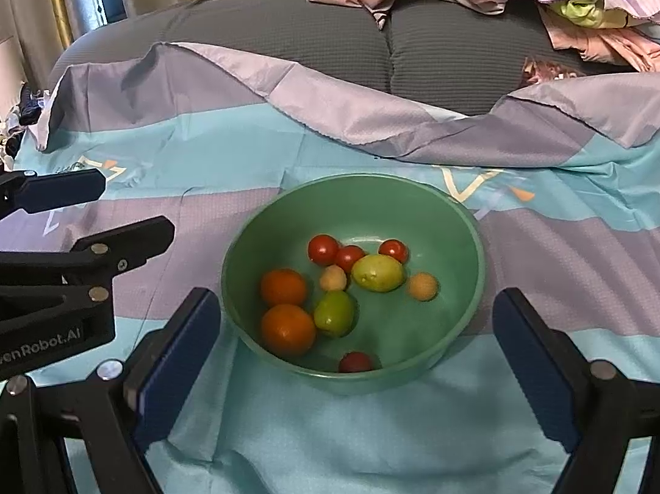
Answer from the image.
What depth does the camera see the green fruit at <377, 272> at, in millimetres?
Somewhere near 327 millimetres.
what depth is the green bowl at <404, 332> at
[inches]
12.1 inches from the camera.
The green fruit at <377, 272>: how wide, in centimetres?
My estimate is 4.7 centimetres.
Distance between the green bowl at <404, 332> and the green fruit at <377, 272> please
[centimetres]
Straight line: 5.9 centimetres.
